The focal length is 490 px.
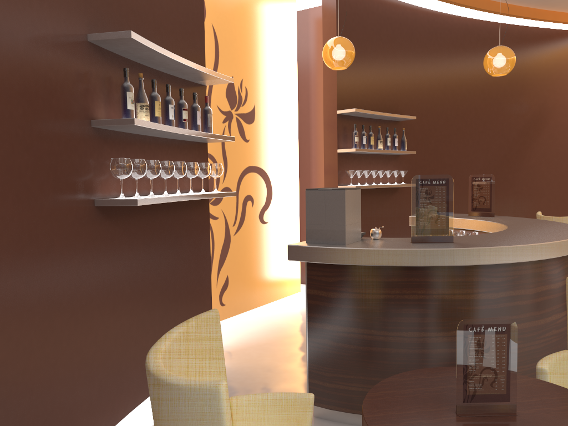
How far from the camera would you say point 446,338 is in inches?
112

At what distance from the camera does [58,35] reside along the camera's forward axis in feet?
7.64

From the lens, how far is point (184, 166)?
3272mm

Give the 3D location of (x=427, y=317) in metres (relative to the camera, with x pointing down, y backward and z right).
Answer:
(0.60, -2.83, 0.83)

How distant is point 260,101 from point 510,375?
4559 mm

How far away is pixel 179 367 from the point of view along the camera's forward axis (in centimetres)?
166

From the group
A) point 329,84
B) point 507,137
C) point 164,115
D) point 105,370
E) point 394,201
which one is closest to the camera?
point 105,370

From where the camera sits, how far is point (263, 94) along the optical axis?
576 cm

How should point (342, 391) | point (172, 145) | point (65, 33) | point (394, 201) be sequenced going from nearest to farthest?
point (65, 33), point (342, 391), point (172, 145), point (394, 201)

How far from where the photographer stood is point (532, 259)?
9.43 feet

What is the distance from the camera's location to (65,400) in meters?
2.36

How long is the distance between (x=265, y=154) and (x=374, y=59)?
1.86m

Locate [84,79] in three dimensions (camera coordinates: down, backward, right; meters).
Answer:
(-0.69, -2.55, -1.03)

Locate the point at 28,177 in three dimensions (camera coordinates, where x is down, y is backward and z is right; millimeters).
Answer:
(-152, -2094, -1090)

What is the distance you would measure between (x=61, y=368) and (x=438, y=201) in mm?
2248

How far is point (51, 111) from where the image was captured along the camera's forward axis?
2270 mm

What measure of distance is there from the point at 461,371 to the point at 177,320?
7.58 ft

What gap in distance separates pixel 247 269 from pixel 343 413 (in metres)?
2.76

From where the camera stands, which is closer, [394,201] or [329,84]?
[329,84]

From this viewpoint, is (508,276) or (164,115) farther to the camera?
(164,115)

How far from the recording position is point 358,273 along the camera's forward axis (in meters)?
2.88

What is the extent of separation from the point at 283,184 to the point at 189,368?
4.54 meters

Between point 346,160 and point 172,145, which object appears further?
point 346,160
